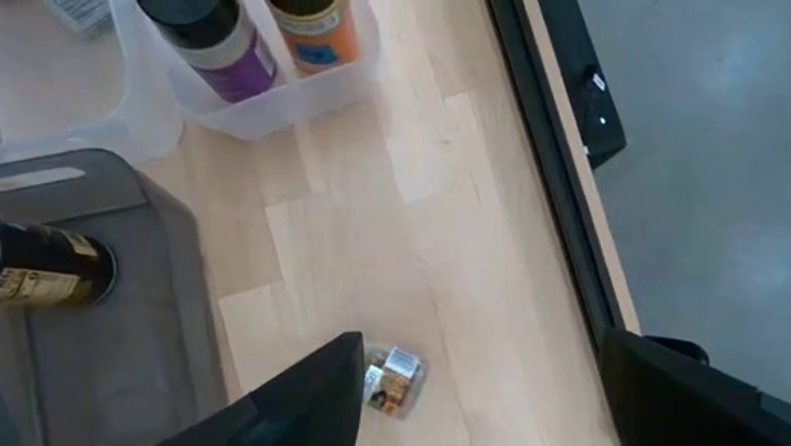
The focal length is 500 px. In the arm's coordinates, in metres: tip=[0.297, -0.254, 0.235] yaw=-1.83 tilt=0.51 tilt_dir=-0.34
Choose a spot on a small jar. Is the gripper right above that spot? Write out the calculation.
Small jar: at (393, 381)
Going straight down, the gripper lands at: (426, 352)
Gap right in the picture: about -0.022 m
Gap up in the picture: about -0.017 m
Picture right, in the arm's axes = (cos(yaw), sin(yaw)) = (cos(-1.83), sin(-1.83)) = (-0.256, -0.967)
Picture up, in the arm's axes = (-sin(yaw), cos(yaw)) = (0.967, -0.256)
Move = gap right * picture right + gap up * picture up = -0.022 * (-0.256, -0.967) + (-0.017) * (0.967, -0.256) = (-0.011, 0.026) m
Target = tip + move = (0.297, -0.254) + (-0.011, 0.026) = (0.286, -0.228) m
Length of the move = sqrt((-0.011)^2 + 0.026^2) = 0.028 m
Lined up (within 0.02 m)? 0.028 >= 0.02, so no
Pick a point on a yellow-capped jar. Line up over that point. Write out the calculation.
Yellow-capped jar: at (20, 265)
Going straight down, the gripper lands at: (426, 352)
Gap right in the picture: about -0.215 m
Gap up in the picture: about 0.043 m
Picture right, in the arm's axes = (cos(yaw), sin(yaw)) = (cos(-1.83), sin(-1.83)) = (-0.256, -0.967)
Picture up, in the arm's axes = (-sin(yaw), cos(yaw)) = (0.967, -0.256)
Move = gap right * picture right + gap up * picture up = -0.215 * (-0.256, -0.967) + 0.043 * (0.967, -0.256) = (0.097, 0.197) m
Target = tip + move = (0.297, -0.254) + (0.097, 0.197) = (0.394, -0.057) m
Length of the move = sqrt(0.097^2 + 0.197^2) = 0.220 m
Already lined up (within 0.02 m)? 0.220 >= 0.02, so no
